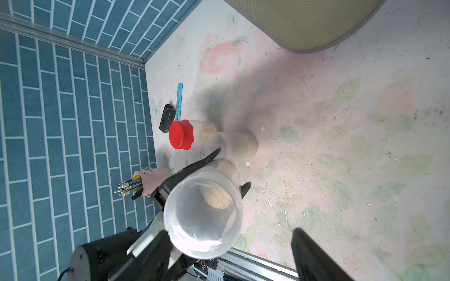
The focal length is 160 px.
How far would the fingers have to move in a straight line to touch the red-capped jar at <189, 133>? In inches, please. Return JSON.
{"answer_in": 12.4}

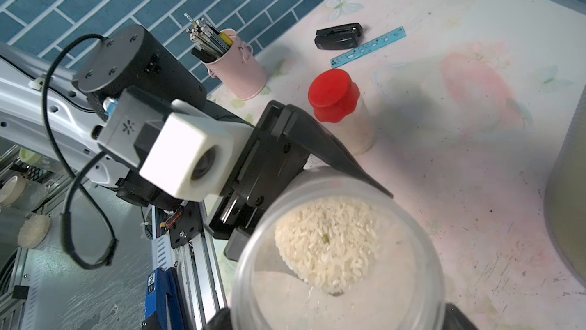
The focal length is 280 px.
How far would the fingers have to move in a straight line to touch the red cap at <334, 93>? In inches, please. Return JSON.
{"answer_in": 12.2}

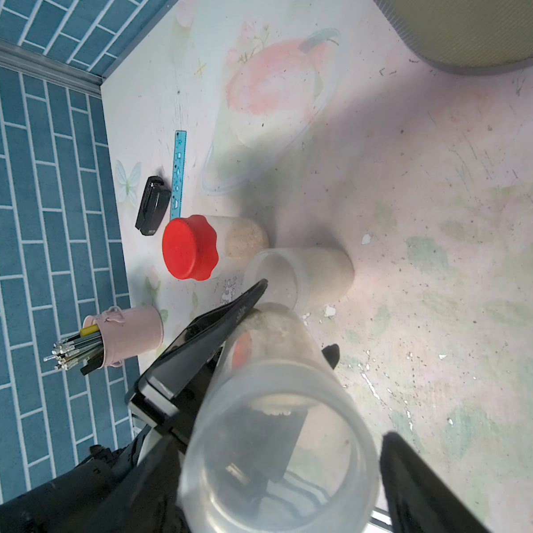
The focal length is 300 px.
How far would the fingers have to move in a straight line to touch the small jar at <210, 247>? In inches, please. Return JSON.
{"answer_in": 10.4}

